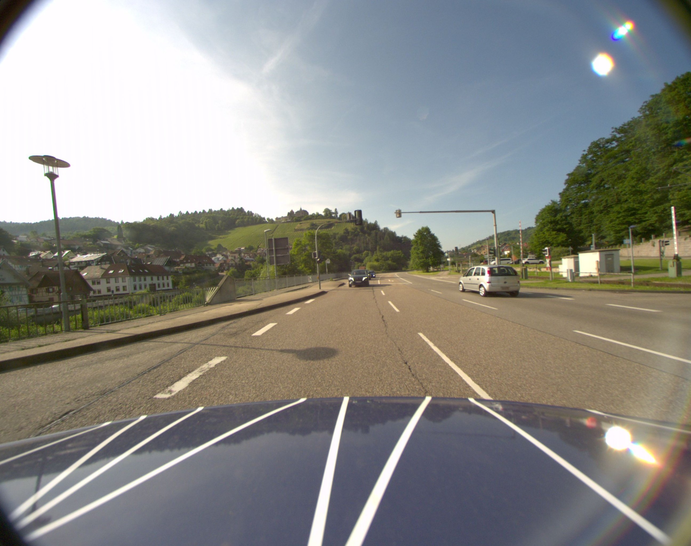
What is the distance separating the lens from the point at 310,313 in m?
9.71

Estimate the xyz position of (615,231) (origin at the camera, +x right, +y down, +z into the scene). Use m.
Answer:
(66.07, -11.00, 59.66)

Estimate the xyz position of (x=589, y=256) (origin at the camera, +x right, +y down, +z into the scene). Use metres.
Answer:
(26.01, -2.01, 26.05)

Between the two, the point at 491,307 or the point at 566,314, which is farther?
the point at 491,307

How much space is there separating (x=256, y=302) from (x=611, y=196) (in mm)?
78730

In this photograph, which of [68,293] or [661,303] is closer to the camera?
[661,303]

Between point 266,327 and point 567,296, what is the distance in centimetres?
1336

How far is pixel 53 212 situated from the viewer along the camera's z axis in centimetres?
699

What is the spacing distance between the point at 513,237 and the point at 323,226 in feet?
253

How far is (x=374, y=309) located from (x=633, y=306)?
887 cm

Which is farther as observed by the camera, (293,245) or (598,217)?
(598,217)

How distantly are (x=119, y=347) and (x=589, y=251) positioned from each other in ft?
123

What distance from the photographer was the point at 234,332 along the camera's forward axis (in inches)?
282

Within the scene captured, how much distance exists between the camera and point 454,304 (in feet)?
32.5

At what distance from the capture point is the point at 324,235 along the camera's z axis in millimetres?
47527

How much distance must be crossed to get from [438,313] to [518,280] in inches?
205

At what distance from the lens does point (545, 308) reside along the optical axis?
855 cm

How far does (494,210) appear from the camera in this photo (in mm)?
19100

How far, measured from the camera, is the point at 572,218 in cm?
7405

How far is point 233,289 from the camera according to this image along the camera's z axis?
1406 centimetres

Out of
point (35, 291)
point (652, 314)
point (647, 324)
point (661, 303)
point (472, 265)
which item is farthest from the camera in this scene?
point (35, 291)

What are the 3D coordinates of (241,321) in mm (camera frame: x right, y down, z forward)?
(-3878, 1672, 8897)

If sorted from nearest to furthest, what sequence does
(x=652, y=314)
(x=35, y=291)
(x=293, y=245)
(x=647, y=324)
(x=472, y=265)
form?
1. (x=647, y=324)
2. (x=652, y=314)
3. (x=472, y=265)
4. (x=293, y=245)
5. (x=35, y=291)
